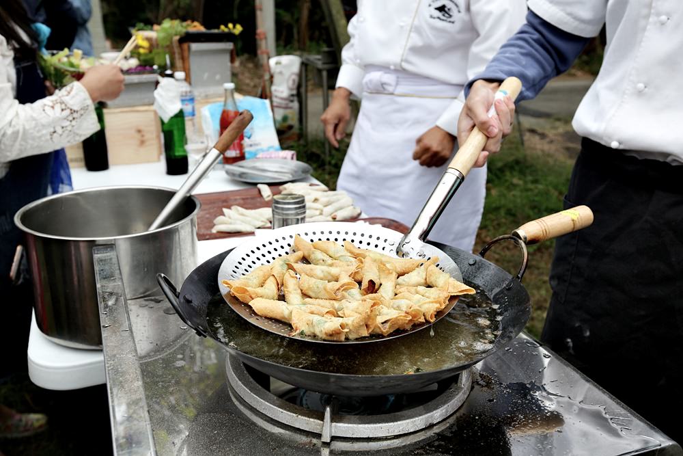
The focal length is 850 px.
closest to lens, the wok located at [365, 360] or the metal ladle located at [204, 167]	wok
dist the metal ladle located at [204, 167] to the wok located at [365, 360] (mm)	447
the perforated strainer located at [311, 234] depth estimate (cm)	135.3
